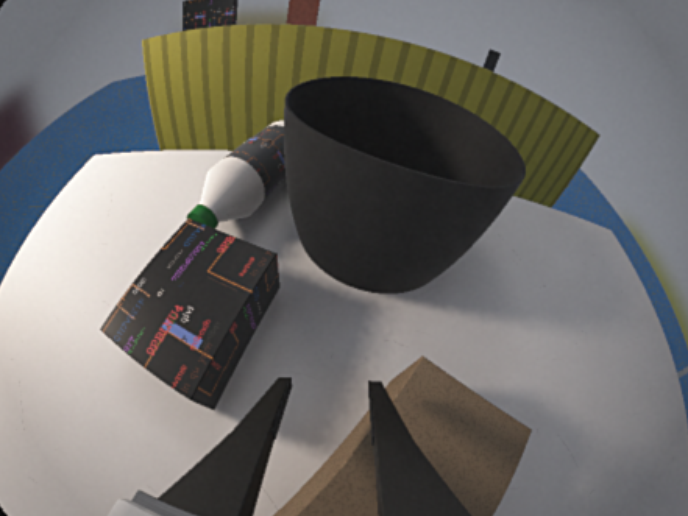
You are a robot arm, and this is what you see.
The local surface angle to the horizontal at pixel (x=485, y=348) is 0°.
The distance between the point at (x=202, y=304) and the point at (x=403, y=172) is 15.1 cm.
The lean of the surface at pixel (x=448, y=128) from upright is 2°.
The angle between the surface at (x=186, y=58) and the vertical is 0°.
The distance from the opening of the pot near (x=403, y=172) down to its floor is 13.6 cm.
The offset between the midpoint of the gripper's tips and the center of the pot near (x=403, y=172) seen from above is 19.9 cm.
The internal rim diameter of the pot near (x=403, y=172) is 20.6 cm.
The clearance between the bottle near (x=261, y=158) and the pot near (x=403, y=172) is 2.2 cm.
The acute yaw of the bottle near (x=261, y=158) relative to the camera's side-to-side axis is 71°.
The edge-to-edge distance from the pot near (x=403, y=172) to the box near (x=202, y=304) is 3.3 cm.
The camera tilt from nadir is 39°.
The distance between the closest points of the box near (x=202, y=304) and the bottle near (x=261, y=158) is 0.7 cm.
